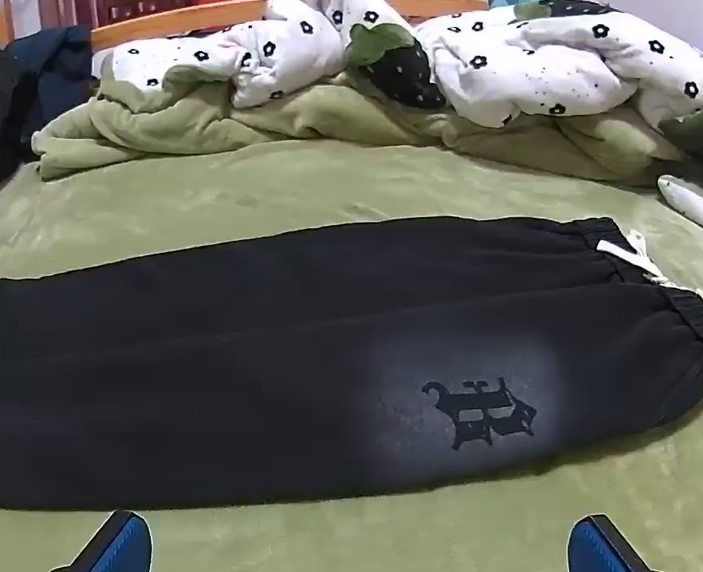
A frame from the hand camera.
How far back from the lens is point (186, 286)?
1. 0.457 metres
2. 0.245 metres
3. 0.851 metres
1
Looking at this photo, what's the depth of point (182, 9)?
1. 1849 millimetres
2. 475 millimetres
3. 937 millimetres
3
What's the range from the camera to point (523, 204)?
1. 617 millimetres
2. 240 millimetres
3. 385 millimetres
1
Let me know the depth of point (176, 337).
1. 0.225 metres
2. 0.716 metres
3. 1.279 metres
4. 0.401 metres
4
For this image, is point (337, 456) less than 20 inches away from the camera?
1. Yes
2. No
1
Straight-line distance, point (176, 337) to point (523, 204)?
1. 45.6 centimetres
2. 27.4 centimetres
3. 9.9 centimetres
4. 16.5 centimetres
1
